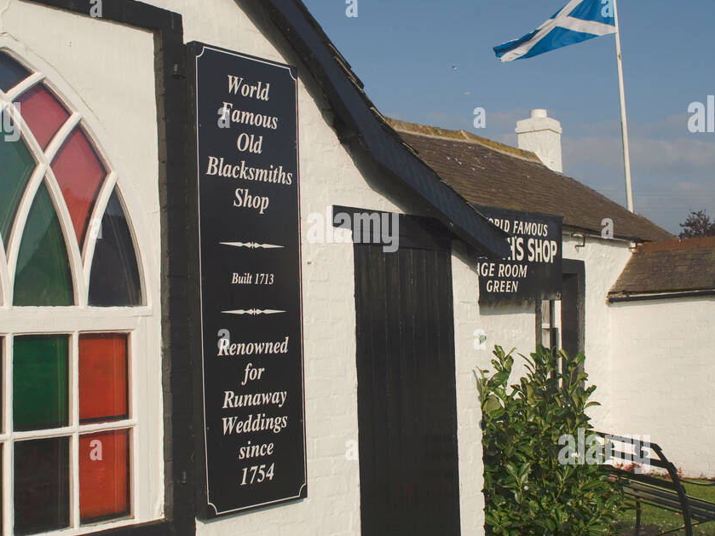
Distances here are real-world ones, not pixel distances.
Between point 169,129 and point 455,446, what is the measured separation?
3.21 m

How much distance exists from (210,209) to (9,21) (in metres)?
1.34

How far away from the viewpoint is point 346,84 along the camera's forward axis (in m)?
5.65

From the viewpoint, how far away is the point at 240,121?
5.01m

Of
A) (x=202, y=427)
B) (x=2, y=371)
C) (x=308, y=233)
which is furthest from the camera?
(x=308, y=233)

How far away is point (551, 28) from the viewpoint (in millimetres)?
16852

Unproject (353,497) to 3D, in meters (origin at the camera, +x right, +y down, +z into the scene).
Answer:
(-0.03, 1.42, 5.58)

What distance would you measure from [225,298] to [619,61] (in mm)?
16199

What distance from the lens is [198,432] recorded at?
15.1 ft

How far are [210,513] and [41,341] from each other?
4.22ft

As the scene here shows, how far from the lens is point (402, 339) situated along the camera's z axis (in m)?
6.11

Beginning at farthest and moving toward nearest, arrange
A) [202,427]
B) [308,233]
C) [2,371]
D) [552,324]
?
[552,324]
[308,233]
[202,427]
[2,371]

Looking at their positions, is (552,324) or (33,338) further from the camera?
(552,324)

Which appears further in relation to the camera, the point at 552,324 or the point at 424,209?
the point at 552,324

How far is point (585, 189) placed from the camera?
15.3m

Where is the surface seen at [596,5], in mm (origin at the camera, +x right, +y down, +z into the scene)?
(4597, -5058, 17404)

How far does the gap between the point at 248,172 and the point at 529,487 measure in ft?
12.9

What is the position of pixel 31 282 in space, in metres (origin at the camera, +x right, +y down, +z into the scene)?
(-1.47, 0.07, 4.05)

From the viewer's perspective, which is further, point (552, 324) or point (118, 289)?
point (552, 324)

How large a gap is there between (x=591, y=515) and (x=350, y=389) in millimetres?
3014

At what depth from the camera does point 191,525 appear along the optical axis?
14.8 ft

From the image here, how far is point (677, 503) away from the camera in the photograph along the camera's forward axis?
7.36 meters

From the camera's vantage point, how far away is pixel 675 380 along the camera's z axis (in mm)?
12671
